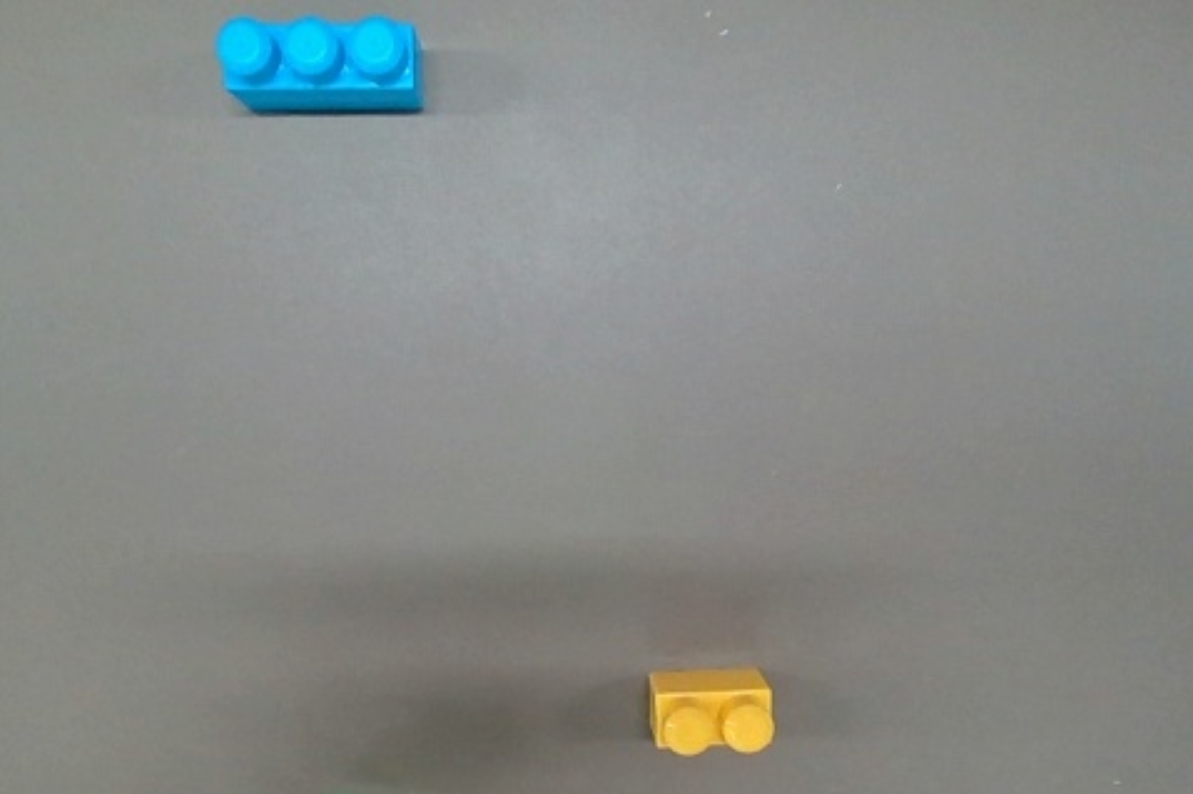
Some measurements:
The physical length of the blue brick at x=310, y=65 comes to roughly 9.6 cm.
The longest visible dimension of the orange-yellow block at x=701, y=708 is 6.3 cm.
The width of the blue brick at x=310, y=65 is 4.6 cm.
